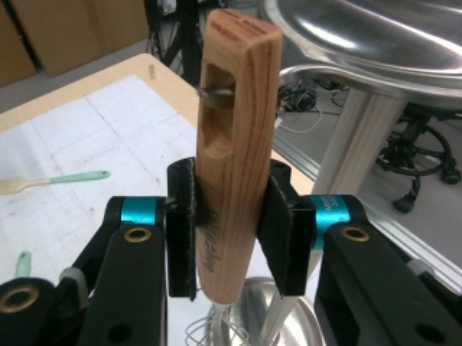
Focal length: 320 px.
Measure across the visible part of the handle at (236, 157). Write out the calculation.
Real size ≈ 2.0 cm
Edges: (197, 154), (269, 160)
Apparent size = √((269 - 197)² + (160 - 154)²) = 72 px
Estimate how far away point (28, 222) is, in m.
0.510
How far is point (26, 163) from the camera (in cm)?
59.4
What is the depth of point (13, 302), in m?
0.054
